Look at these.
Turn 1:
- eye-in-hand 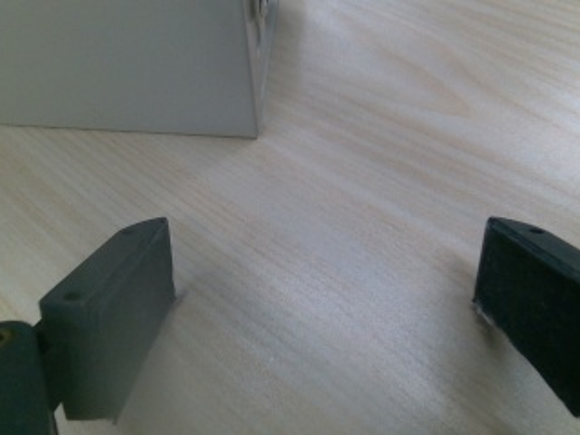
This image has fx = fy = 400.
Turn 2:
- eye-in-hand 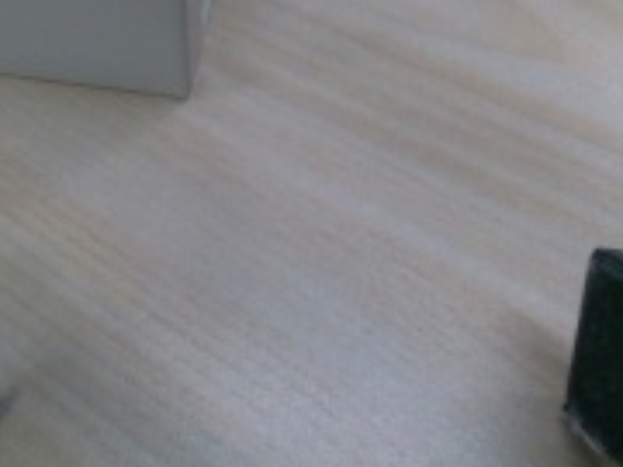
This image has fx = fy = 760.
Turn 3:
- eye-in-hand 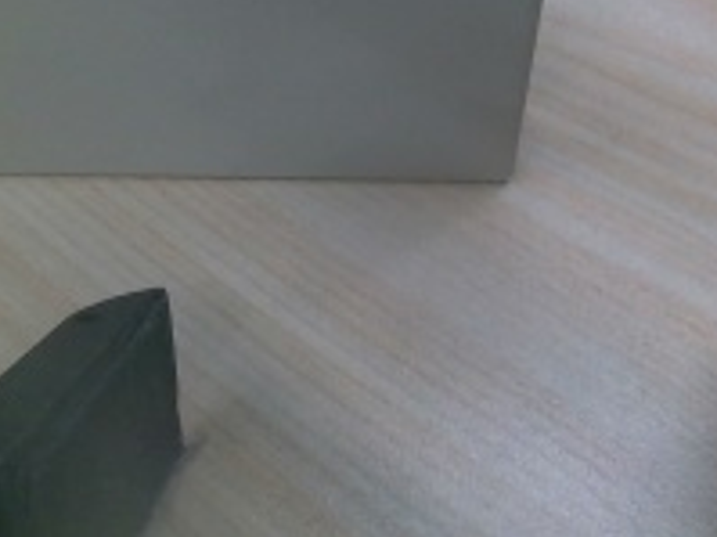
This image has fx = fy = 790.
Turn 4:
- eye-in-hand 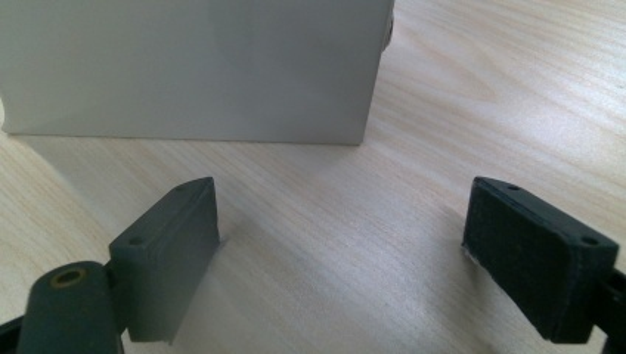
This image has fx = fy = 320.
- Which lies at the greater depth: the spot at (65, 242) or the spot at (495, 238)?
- The spot at (65, 242), it's more distant.
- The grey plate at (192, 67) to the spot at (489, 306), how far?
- It's about 4.8 inches.
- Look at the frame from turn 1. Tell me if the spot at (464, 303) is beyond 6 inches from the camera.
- no
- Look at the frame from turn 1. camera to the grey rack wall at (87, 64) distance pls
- Looks like 3.9 inches.
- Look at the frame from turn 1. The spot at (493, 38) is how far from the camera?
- The depth is 5.9 inches.
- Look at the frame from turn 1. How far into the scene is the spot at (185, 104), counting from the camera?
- Roughly 4.5 inches from the viewpoint.
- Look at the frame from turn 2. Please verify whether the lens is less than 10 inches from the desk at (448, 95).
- yes
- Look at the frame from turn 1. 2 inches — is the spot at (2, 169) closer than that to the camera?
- no
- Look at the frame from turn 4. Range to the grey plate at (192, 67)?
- Around 4.3 inches.
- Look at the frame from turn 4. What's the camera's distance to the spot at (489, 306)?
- The spot at (489, 306) sits about 3.8 inches away.
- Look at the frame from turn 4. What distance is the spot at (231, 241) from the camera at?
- About 4.3 inches.
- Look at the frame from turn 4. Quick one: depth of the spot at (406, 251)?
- Estimated at 4.2 inches.
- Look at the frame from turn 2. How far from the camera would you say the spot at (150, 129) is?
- The depth is 5.1 inches.
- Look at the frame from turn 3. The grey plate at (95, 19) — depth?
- Roughly 4.3 inches from the viewpoint.
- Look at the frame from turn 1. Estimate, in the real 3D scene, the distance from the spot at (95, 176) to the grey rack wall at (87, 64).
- Somewhere around 1.4 inches.
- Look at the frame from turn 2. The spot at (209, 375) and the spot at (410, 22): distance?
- Somewhere around 3.1 inches.
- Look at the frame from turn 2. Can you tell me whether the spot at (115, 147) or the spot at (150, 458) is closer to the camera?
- It looks like the spot at (150, 458) is nearer.
